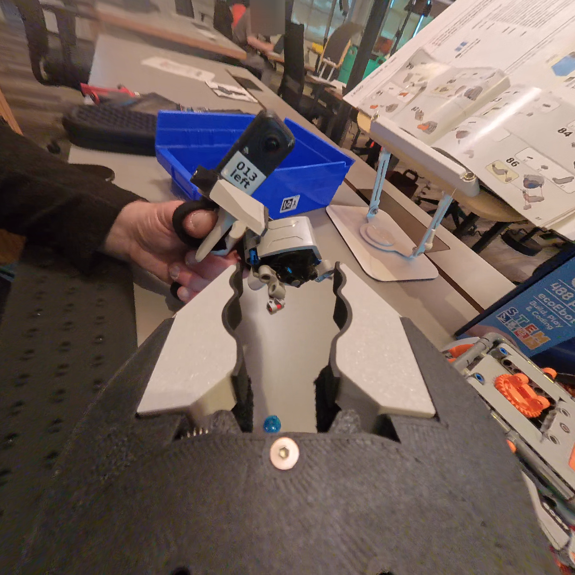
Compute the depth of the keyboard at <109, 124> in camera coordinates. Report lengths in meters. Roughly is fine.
0.45 m
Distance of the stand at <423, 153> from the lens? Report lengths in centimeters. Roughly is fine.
33 cm
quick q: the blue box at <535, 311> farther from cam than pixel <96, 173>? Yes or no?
no
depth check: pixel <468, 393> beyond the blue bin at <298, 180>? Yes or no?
no
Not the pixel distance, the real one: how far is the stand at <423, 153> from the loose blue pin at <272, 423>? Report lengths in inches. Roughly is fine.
15 in
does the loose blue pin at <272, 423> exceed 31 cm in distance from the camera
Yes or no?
no
